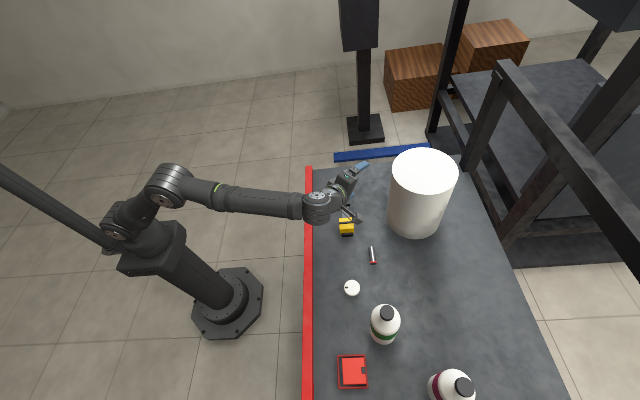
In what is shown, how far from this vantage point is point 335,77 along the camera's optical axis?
3.254 meters

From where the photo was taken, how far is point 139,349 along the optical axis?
1.728m

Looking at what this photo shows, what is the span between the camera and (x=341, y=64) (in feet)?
11.157

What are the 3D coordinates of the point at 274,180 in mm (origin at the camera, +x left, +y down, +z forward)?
(397, -170, 2418)

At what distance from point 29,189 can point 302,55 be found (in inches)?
120.34

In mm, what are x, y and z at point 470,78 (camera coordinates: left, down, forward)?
(-1062, -857, 1954)

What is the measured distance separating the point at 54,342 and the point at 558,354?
118.68 inches

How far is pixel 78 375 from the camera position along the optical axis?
66.36 inches

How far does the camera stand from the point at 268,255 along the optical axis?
199.5 centimetres

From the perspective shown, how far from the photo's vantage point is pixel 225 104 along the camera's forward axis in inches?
127.05

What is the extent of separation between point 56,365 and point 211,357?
101.8cm

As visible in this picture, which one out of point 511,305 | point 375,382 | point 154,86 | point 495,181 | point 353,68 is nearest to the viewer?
point 375,382

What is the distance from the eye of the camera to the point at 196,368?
5.321 feet

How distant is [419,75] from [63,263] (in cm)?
333.6

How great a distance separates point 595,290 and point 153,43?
175.69 inches

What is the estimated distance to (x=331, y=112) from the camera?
113.16 inches

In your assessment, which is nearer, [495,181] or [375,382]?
[375,382]

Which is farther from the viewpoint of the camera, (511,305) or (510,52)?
(510,52)

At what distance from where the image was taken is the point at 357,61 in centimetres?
202.6

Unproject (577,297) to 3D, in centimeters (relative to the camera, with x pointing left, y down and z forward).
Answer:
(-146.5, 55.5, 157.6)

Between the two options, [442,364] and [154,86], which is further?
[154,86]

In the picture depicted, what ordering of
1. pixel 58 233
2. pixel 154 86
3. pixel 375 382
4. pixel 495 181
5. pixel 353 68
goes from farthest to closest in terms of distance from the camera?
pixel 154 86 > pixel 353 68 > pixel 58 233 > pixel 495 181 > pixel 375 382

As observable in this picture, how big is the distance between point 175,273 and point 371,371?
3.028 feet
